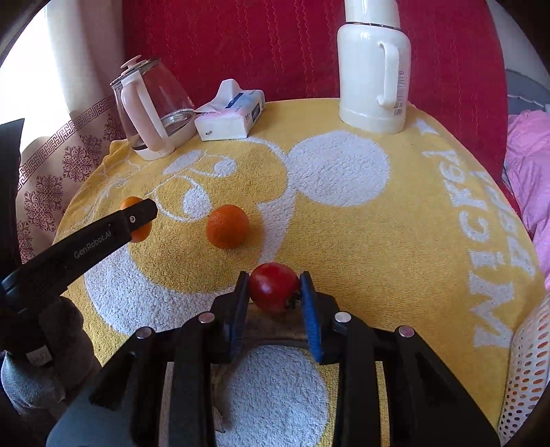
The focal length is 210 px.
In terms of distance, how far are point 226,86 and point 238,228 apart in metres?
0.321

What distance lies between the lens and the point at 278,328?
119 millimetres

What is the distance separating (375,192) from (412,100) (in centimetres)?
64.8

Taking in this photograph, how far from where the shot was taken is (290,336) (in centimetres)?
11.6

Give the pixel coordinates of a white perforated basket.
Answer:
[526, 371]

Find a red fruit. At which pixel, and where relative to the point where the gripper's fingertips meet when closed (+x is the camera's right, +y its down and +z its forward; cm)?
(273,286), offset (-0.1, -0.5, -2.3)

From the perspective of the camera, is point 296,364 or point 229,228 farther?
point 229,228

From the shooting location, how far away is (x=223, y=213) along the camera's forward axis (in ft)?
0.571

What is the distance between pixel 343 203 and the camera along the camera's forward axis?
8.00 inches

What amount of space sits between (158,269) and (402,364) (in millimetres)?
211

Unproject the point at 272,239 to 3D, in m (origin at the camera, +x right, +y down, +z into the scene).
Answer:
(0.000, 0.012, 0.191)

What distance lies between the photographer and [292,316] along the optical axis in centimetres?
12.1

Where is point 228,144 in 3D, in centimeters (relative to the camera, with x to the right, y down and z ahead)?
(-7.0, -13.0, 31.8)

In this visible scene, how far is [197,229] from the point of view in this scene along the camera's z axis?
0.213m

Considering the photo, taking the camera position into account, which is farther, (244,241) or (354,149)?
(354,149)

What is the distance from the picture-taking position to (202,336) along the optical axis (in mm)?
66

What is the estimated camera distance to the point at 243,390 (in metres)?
0.112

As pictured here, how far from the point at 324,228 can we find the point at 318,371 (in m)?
0.122

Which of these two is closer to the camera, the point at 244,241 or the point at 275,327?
the point at 275,327
